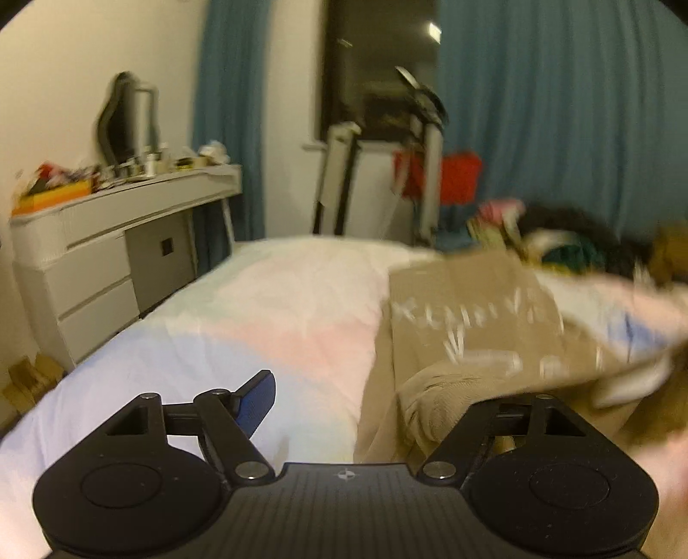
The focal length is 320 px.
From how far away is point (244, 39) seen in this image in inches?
49.69

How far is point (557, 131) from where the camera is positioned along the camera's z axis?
112.2 centimetres

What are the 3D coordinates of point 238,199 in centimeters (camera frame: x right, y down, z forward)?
(-60.9, -55.6, 165.7)

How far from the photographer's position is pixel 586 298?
45.9 centimetres

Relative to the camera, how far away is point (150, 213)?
98.9 centimetres

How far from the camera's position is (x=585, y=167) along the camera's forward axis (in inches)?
45.09

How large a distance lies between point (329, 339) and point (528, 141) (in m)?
1.45

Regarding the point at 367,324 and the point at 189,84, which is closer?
the point at 367,324

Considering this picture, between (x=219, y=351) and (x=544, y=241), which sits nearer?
(x=219, y=351)

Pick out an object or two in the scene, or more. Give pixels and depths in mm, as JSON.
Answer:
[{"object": "tan garment", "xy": [473, 318], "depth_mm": 322}, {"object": "blue curtains", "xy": [559, 108], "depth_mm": 1067}, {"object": "white dresser", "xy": [108, 258], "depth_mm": 819}, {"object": "bed", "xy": [258, 310], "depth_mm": 382}, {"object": "exercise machine", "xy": [426, 142], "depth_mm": 919}]

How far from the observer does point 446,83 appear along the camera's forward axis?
114.8 cm

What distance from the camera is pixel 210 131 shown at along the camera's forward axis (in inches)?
59.19

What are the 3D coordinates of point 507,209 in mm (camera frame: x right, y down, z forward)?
(659, -365, 1159)

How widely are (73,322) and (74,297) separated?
0.08m

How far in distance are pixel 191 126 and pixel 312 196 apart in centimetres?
86.9

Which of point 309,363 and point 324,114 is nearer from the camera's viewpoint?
point 309,363

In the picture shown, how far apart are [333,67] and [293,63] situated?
0.729 ft

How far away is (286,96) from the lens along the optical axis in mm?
1468
